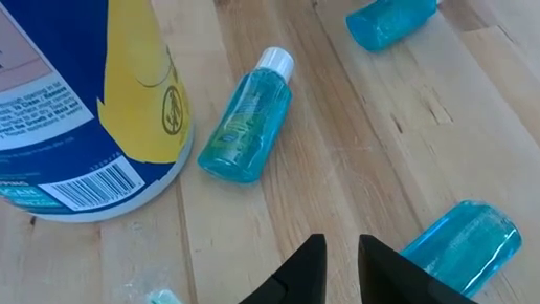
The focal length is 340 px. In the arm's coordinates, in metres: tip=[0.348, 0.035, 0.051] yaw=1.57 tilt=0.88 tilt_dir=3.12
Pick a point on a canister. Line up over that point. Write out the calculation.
Canister: pixel (70, 95)
Spot straight below the gripper: (328, 293)
Gap right in the picture ≈ -0.092 m
Gap up in the picture ≈ 0.047 m
Picture right, in the arm's axes = (cos(yaw), sin(yaw)) = (cos(1.57), sin(1.57)) = (0.001, 1.000)
Picture up, in the arm's axes = (-sin(yaw), cos(yaw)) = (-1.000, 0.001)
Move = gap right × picture right + gap up × picture up = -0.092 × (0.001, 1.000) + 0.047 × (-1.000, 0.001) = (-0.047, -0.092) m
Goal = tip + move = (0.348, 0.035) + (-0.047, -0.092) = (0.301, -0.057) m
Length of the move = √((-0.047)² + (-0.092)²) = 0.103 m
Lined up before the move (within 0.02 m)? 0.103 ≥ 0.02, so no
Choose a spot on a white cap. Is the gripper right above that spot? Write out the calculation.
White cap: pixel (277, 63)
Spot straight below the gripper: (328, 293)
Gap right in the picture ≈ -0.029 m
Gap up in the picture ≈ 0.136 m
Picture right, in the arm's axes = (cos(yaw), sin(yaw)) = (cos(1.57), sin(1.57)) = (0.001, 1.000)
Picture up, in the arm's axes = (-sin(yaw), cos(yaw)) = (-1.000, 0.001)
Move = gap right × picture right + gap up × picture up = -0.029 × (0.001, 1.000) + 0.136 × (-1.000, 0.001) = (-0.136, -0.029) m
Goal = tip + move = (0.348, 0.035) + (-0.136, -0.029) = (0.212, 0.006) m
Length of the move = √((-0.136)² + (-0.029)²) = 0.139 m
Lined up (within 0.02 m)? 0.139 ≥ 0.02, so no
